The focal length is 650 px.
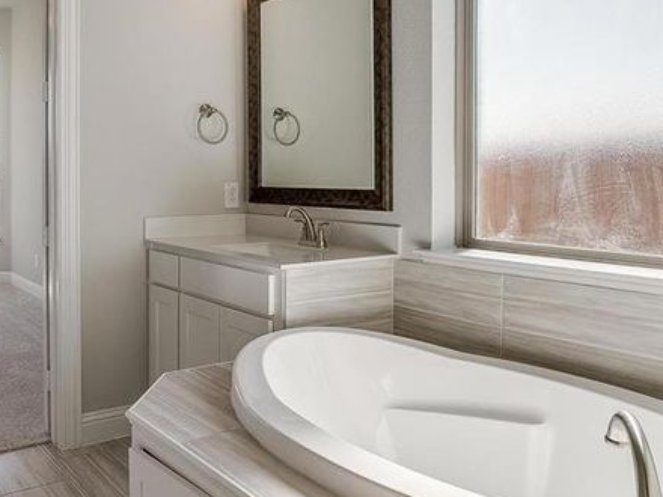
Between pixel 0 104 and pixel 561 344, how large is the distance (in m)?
5.55

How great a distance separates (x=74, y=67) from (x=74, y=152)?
0.35 metres

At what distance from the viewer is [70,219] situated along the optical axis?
252cm

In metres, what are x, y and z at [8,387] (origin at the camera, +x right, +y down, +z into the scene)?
(-1.67, 0.72, 3.18)

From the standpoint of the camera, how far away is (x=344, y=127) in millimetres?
2623

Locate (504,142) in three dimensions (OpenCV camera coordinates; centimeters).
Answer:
(56, -36, 229)

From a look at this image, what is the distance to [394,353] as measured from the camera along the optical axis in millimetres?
1963

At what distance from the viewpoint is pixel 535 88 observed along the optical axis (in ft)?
7.18

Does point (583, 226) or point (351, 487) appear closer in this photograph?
point (351, 487)

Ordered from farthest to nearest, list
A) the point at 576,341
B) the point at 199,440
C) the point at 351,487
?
the point at 576,341
the point at 199,440
the point at 351,487

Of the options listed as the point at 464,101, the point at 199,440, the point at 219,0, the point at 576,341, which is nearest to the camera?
the point at 199,440

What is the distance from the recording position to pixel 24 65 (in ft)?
17.8

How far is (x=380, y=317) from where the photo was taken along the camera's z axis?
239 cm

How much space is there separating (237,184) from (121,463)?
1.33 meters

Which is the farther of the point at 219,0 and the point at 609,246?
the point at 219,0

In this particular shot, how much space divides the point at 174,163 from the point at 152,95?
0.31 m

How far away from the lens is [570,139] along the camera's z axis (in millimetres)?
2115

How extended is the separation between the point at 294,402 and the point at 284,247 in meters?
1.05

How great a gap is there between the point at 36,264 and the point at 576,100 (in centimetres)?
469

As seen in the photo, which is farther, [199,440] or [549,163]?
[549,163]

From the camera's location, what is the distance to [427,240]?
236cm

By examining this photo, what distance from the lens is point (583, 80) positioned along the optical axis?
6.76ft

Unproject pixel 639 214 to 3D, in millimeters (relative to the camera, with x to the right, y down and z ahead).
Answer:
(823, -101, 1971)
